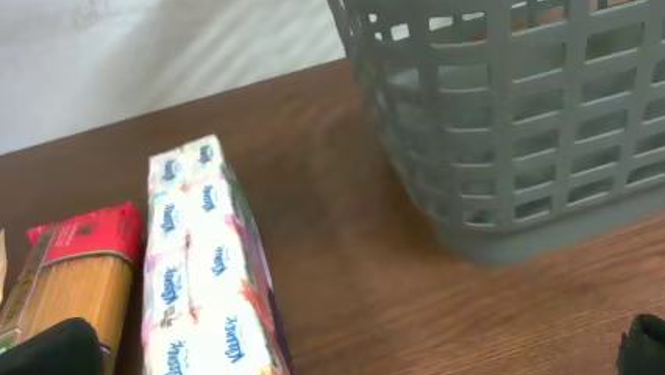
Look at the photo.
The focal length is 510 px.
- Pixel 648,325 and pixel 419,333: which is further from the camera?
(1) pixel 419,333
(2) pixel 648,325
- 1
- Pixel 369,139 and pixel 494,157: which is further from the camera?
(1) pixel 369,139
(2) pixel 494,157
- 1
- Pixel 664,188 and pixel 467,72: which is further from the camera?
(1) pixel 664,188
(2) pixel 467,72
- 1
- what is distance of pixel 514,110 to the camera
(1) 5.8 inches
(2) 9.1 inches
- 2
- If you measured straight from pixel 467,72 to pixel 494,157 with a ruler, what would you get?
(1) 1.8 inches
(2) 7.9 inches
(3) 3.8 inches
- 1
